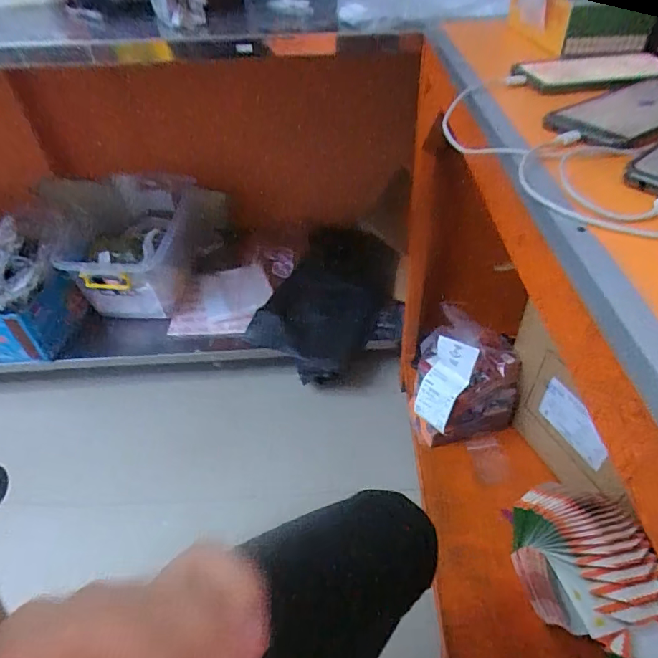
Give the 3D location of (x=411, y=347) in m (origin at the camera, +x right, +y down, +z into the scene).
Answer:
(0.216, 0.050, 1.198)

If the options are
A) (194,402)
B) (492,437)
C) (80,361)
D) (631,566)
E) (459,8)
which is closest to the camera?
(631,566)

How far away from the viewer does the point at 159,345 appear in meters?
1.295

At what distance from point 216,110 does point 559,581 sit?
1003mm

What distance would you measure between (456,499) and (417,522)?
0.457 meters

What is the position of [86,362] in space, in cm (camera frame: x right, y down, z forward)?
(-63.7, 8.9, 125.0)

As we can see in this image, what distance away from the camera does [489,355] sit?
0.884 metres

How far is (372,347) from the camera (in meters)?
1.282

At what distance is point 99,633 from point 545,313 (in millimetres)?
818

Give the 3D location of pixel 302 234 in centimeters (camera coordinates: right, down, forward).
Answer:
(-7.6, -27.2, 136.2)

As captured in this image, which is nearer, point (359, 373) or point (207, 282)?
point (359, 373)

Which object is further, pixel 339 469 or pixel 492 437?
pixel 339 469

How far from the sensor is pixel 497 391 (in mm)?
905

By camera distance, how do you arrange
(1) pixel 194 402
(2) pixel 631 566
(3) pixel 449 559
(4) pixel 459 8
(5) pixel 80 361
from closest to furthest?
(2) pixel 631 566, (4) pixel 459 8, (3) pixel 449 559, (5) pixel 80 361, (1) pixel 194 402

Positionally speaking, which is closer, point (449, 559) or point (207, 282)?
point (449, 559)

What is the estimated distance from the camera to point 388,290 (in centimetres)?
130.8

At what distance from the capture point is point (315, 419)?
1313 millimetres

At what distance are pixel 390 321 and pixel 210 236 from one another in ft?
2.154

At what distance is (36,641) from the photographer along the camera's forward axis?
13.8 centimetres

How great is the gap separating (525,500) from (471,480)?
23.8 cm

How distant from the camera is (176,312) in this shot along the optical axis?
1.372 meters

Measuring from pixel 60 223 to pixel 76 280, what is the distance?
0.212 meters

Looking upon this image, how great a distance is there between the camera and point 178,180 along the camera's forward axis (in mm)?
1358
